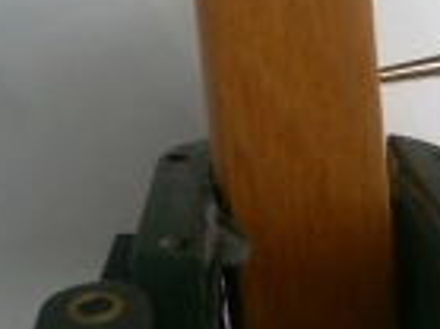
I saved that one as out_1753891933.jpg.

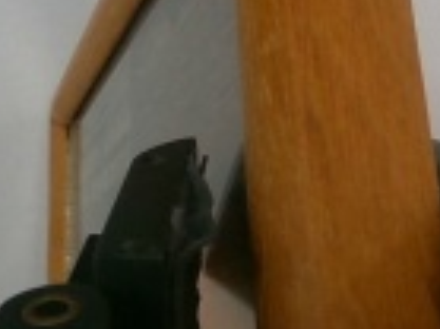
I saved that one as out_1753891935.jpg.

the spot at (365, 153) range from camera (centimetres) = 8.5
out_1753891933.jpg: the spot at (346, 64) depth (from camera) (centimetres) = 8.6
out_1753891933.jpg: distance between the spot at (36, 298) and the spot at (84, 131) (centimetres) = 5.5
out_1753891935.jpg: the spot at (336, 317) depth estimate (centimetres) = 8.0
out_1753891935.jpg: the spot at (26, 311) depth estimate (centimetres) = 7.5
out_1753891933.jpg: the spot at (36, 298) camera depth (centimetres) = 20.4
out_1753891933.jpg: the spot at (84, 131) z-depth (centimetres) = 22.5
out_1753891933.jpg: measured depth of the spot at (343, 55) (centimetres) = 8.6
